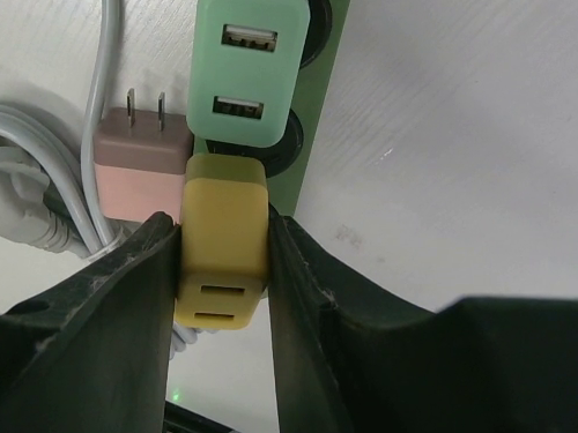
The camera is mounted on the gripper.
Question: In a y-up frame laid over the photo, is the y component of the offset vector from the teal adapter toward the yellow plug negative or positive?
[1] negative
[2] positive
Answer: 1

Question: If the photo is cropped starting at the upper edge, would the yellow plug be removed before the teal adapter?
[1] no
[2] yes
Answer: 1

